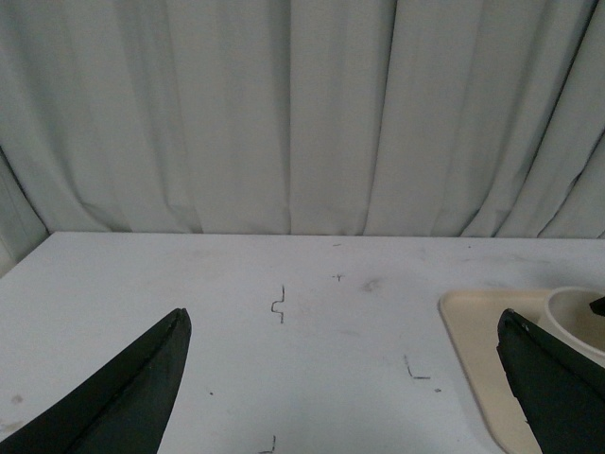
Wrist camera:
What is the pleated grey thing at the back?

A curtain

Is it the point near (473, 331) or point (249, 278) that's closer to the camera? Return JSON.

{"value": "point near (473, 331)"}

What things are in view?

White table, grey curtain, beige tray or board, white cup-like object, black gripper fingers

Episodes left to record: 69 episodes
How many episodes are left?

69 episodes

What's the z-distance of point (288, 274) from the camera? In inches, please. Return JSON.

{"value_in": 20.8}

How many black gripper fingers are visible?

Two

